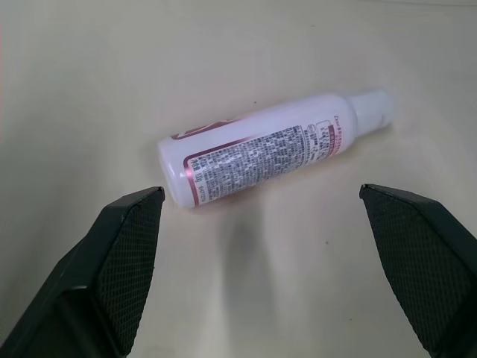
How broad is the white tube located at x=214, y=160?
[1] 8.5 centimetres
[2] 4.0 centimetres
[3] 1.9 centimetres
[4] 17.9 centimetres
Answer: [2] 4.0 centimetres
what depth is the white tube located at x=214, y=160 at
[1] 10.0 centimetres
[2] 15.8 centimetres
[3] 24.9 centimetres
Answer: [2] 15.8 centimetres
